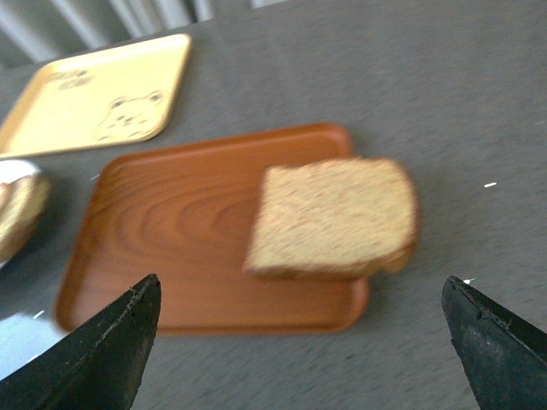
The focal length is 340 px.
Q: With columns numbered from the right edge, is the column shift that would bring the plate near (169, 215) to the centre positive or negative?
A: negative
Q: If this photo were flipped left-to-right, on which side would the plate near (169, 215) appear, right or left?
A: right
